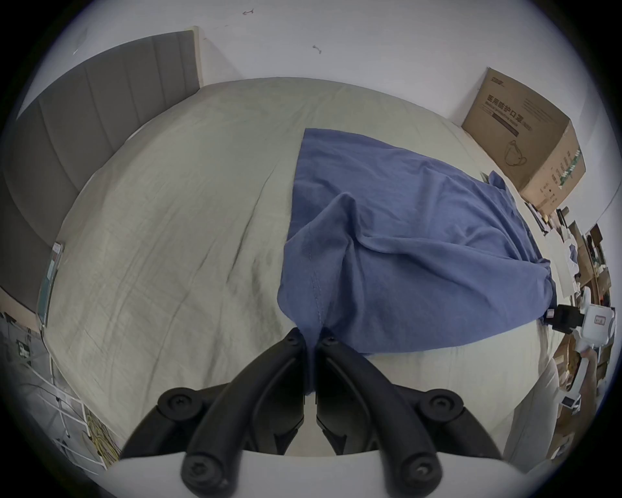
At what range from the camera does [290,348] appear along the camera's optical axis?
8.2 cm

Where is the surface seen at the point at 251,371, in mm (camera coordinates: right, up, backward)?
(-24, -50, -63)

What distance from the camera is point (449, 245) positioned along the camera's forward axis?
177 millimetres

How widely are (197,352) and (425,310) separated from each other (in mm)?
201

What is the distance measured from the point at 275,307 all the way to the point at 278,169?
6.77 inches

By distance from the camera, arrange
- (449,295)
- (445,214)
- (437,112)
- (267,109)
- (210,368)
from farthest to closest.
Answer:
(437,112)
(267,109)
(445,214)
(449,295)
(210,368)

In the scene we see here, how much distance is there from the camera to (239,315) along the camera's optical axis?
131 millimetres

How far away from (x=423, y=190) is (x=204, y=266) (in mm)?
294

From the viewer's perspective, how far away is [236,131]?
0.273m

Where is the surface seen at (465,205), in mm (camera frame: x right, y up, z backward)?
(256, 74, -232)

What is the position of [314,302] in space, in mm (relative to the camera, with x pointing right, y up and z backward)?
(2, -41, -140)

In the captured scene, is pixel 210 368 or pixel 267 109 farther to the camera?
pixel 267 109

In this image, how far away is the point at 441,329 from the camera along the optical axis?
13.8cm

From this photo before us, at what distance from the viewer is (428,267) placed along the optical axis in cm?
16.8

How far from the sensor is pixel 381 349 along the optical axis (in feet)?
0.420

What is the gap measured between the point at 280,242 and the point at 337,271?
0.058m

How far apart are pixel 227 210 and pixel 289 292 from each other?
0.112 meters

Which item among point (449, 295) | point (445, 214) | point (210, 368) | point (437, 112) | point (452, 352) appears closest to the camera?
point (210, 368)

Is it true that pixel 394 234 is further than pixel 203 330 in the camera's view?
Yes

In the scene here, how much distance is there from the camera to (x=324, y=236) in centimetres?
16.6

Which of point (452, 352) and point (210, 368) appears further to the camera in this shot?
point (452, 352)

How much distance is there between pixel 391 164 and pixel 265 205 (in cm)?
20.9

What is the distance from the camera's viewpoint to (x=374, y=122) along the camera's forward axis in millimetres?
353
